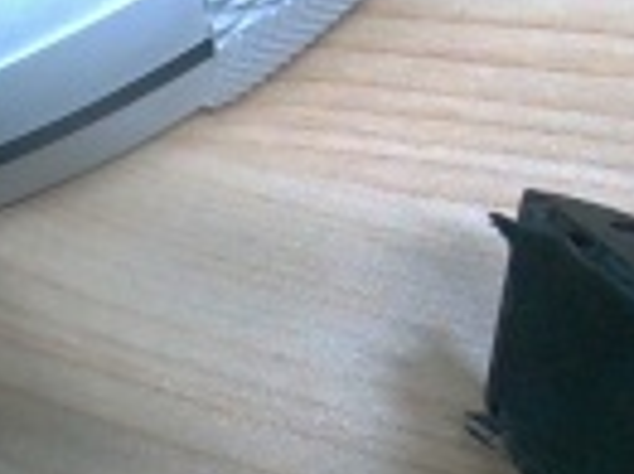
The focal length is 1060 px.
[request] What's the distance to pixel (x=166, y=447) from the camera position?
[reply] Around 4.3 inches
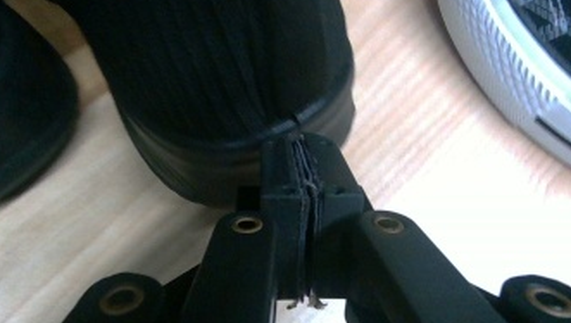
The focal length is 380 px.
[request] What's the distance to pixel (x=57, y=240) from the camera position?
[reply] Around 5.6 inches
